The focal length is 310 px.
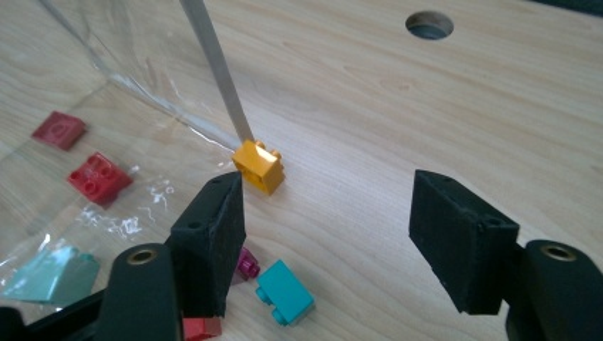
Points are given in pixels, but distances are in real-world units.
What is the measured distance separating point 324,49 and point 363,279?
23.2cm

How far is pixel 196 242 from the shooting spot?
2.70 inches

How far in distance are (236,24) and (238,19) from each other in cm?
1.0

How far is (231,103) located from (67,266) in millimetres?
149

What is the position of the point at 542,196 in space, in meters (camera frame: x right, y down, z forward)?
(0.178, 0.019, 0.226)

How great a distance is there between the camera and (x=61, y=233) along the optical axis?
0.790ft

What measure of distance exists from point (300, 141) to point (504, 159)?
16.4cm

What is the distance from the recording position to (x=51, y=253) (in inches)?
7.90

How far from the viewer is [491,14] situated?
0.33 metres

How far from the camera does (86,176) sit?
23.9cm

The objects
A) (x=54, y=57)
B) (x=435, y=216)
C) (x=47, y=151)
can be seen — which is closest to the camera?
(x=435, y=216)

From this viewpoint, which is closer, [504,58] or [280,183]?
[280,183]

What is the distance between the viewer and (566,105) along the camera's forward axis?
265 millimetres

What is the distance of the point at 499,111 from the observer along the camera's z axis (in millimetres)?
267

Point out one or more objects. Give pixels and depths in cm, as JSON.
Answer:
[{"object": "orange brick", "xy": [260, 166], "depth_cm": 22.1}]

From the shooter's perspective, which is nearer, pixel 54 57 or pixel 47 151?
pixel 47 151

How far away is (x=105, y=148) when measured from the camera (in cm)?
27.9

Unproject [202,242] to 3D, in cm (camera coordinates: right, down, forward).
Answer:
(-2.2, 1.6, 6.9)
